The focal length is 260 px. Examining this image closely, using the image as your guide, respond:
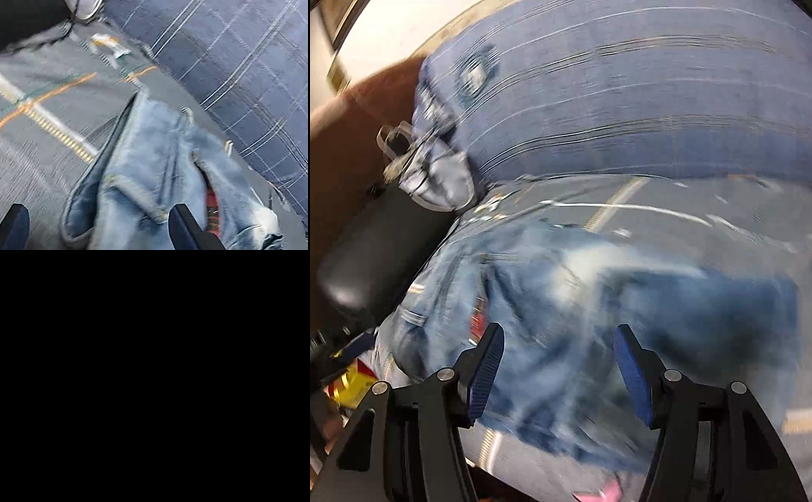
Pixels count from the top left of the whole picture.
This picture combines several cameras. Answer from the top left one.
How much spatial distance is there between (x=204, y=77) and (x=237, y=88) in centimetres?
7.4

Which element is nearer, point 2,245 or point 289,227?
point 2,245

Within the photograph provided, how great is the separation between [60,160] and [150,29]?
351mm

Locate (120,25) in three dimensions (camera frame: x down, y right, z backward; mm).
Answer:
(-194, -60, -472)

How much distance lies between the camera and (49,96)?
23.3 centimetres

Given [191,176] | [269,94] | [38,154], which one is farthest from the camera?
[269,94]

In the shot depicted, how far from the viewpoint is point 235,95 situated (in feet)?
1.668

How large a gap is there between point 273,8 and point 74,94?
1.452 feet

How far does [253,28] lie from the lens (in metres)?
0.466

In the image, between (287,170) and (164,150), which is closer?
(164,150)

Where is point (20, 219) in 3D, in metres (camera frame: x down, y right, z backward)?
(0.038, -0.052, -0.088)

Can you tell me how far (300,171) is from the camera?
561 millimetres

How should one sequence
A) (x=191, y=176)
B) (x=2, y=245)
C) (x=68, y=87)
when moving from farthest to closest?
(x=68, y=87)
(x=191, y=176)
(x=2, y=245)

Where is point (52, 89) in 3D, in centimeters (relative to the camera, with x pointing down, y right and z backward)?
(-3.7, -10.0, -24.2)

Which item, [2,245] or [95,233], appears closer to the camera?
[2,245]

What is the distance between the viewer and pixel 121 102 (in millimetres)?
302

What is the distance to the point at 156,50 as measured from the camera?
0.487m

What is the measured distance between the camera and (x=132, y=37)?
481 mm

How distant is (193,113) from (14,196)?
0.323 m

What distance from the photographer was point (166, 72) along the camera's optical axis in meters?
0.484

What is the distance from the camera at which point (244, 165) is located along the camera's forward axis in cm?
50.9

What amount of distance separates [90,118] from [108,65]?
117mm

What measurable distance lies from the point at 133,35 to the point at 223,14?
0.185 meters
